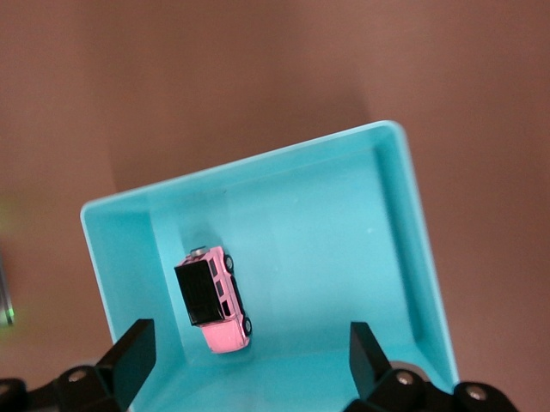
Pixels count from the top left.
* **axial distance tip to the little car:** 170 mm
* **the turquoise bin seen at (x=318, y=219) distance (gripper tips):** 222 mm
* **the little car left or right of hand:** left
* **tool tip to the round grey-rimmed wheel seen at (x=247, y=324):** 229 mm
